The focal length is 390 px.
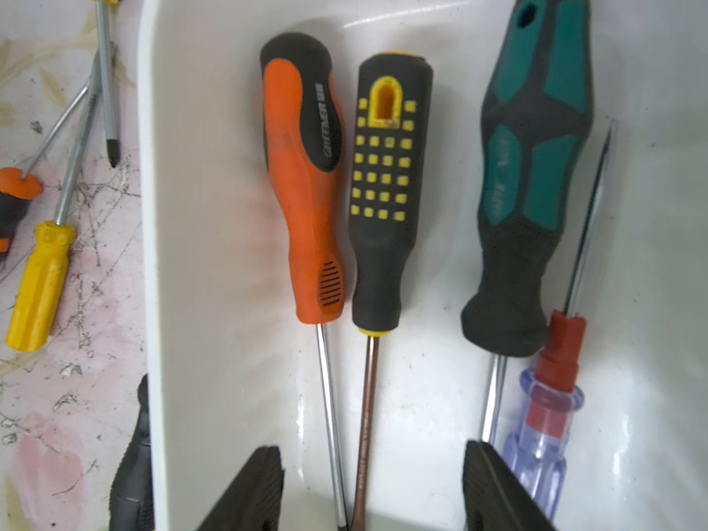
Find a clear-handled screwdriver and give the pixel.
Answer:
[543, 432]

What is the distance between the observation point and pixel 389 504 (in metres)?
0.173

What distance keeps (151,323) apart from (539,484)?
0.461 ft

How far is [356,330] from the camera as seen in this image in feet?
0.552

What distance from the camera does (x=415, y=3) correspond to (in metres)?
0.139

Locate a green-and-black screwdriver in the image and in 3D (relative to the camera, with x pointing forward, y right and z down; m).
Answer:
[529,161], at (0.115, 0.053, -0.030)

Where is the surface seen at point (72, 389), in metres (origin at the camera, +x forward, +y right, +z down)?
(0.233, -0.161, 0.066)

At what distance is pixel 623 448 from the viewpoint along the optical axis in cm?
13.9

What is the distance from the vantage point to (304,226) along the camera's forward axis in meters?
0.145

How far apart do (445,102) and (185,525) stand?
165 millimetres

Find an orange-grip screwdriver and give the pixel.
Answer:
(305, 175)

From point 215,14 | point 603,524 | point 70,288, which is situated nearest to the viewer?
point 215,14

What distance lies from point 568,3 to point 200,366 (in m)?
0.155

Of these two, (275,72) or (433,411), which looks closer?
(275,72)

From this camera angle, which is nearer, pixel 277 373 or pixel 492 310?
pixel 492 310

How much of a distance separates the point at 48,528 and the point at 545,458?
29.2 centimetres

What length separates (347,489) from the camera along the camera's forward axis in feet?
0.589

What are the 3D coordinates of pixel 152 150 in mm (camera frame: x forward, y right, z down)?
(113, -58, -31)

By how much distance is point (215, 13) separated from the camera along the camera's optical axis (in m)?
0.120

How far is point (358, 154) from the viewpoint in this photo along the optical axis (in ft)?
0.432
